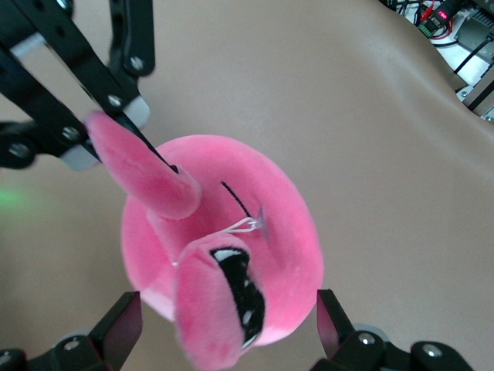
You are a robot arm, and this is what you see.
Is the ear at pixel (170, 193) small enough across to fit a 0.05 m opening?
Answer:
Yep.
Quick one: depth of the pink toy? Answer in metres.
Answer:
0.165 m.
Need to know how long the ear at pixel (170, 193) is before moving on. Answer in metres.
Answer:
0.075 m.
